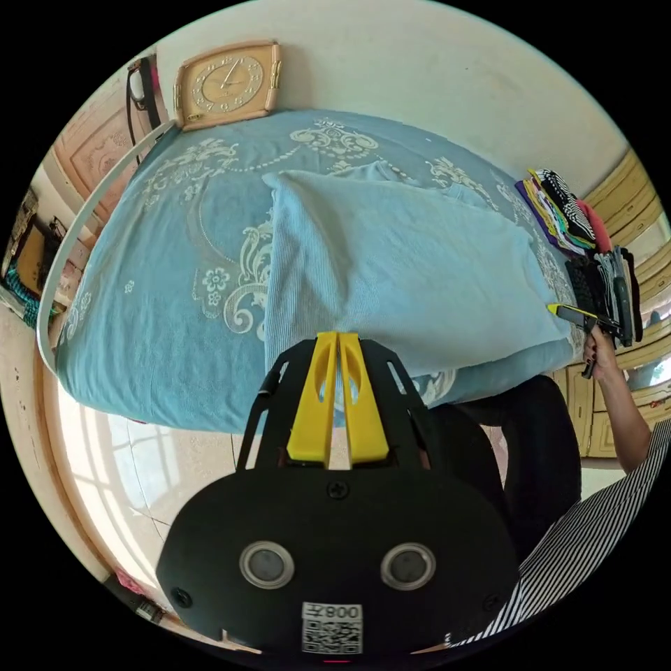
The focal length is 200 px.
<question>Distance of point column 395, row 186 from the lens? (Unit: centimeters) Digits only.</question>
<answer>36.1</answer>
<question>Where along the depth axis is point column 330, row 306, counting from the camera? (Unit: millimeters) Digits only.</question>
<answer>259</answer>
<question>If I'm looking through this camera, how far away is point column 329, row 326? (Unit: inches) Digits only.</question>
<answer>9.9</answer>
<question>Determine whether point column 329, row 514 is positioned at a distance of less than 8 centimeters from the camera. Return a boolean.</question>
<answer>true</answer>
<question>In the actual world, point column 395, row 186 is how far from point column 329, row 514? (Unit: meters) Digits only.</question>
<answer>0.536</answer>
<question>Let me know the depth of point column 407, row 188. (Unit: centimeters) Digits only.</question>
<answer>37.1</answer>
